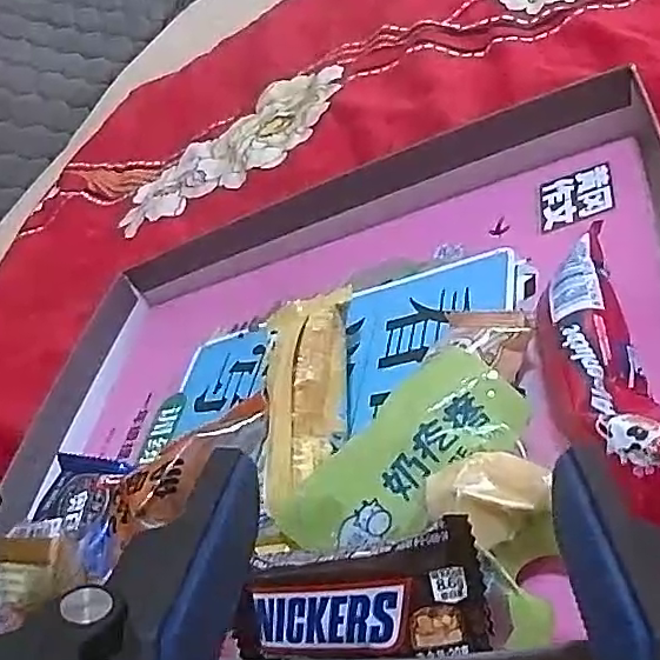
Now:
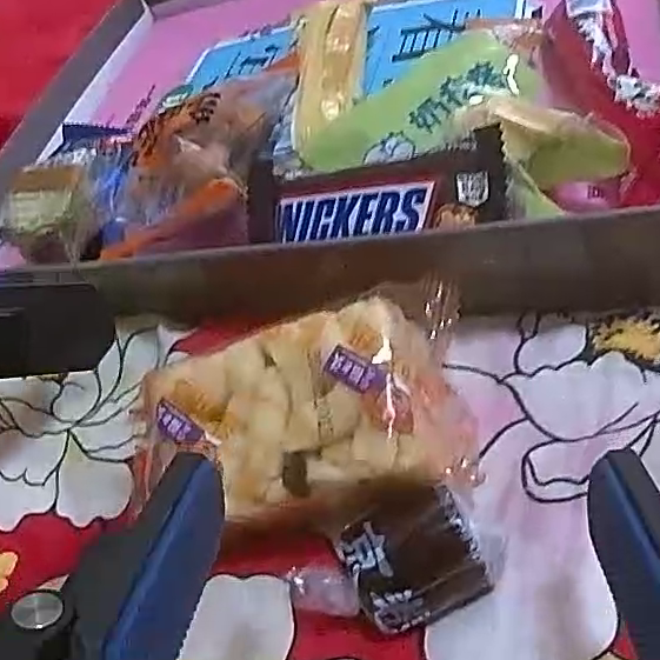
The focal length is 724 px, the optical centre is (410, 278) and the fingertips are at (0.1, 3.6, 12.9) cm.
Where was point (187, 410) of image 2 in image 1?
out of view
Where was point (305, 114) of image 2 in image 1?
[276, 473]
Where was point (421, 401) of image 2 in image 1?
out of view
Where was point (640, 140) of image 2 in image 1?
[641, 501]
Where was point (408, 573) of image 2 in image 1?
out of view
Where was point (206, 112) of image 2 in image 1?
[170, 483]
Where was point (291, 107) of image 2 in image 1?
[262, 463]
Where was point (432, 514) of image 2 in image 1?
out of view
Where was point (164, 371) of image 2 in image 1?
out of view
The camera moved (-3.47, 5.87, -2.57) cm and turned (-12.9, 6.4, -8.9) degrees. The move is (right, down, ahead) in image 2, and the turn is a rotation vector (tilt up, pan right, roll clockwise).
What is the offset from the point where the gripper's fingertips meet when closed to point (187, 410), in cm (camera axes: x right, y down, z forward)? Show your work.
Match in image 1: out of view, so can't triangulate
Depth ≈ 17.8 cm
Right of the camera ≈ -5.7 cm
Down from the camera ≈ 3.4 cm
Offset = (right, down, depth) - fingertips = (-5.7, 3.4, 17.8) - (0.1, 3.6, 12.9) = (-5.8, -0.2, 4.9) cm
If I closed now, would that point be between the fingertips? no
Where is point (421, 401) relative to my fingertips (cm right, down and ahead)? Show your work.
Match in image 1: out of view, so can't triangulate
Depth ≈ 16.4 cm
Right of the camera = (x - centre x) · depth / focal length = (421 - 410) · 16.4 / 724 = 0.2 cm
Down from the camera = (y - centre y) · depth / focal length = (401 - 278) · 16.4 / 724 = 2.8 cm
Offset = (right, down, depth) - fingertips = (0.2, 2.8, 16.4) - (0.1, 3.6, 12.9) = (0.1, -0.8, 3.5) cm
If I closed now, would that point be between the fingertips? no
